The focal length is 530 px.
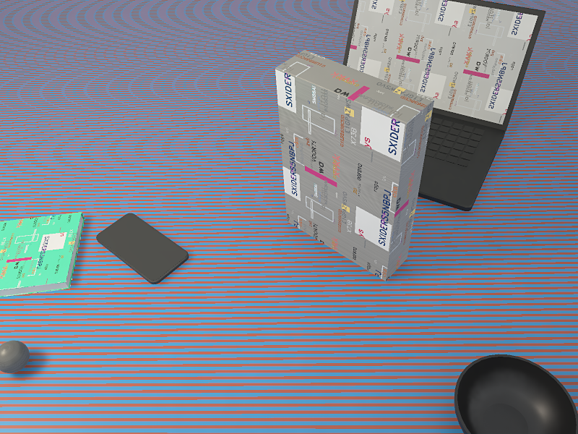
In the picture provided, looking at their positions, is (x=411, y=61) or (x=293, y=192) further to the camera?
(x=411, y=61)

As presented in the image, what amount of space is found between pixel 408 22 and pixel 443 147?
0.241m

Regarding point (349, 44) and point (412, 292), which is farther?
point (349, 44)

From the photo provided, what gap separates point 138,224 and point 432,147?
51.2 cm

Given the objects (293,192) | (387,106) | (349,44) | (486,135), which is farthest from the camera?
(349,44)

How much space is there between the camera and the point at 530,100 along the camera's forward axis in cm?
102.0

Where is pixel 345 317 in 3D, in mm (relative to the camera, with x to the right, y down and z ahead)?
(75, 134, 698)

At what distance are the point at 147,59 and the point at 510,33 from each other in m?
0.771

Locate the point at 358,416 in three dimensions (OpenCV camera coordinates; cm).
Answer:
(8.0, 22.9, 60.5)

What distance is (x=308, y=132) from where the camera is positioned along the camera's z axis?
0.663 m

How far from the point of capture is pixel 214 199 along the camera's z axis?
871 mm

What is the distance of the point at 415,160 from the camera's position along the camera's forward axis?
2.002 feet

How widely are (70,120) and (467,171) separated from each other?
76.4 centimetres

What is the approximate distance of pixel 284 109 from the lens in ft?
2.196

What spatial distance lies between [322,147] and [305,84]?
8.4cm

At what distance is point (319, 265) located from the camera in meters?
0.763

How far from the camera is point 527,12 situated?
0.864 metres

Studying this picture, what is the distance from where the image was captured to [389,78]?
1007mm

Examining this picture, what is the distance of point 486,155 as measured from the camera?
89.4 cm

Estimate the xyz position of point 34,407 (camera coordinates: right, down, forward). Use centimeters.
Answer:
(-30.6, 22.9, 63.2)

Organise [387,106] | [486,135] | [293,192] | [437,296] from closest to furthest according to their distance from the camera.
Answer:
1. [387,106]
2. [437,296]
3. [293,192]
4. [486,135]

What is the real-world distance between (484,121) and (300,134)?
441mm

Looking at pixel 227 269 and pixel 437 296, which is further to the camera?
pixel 227 269
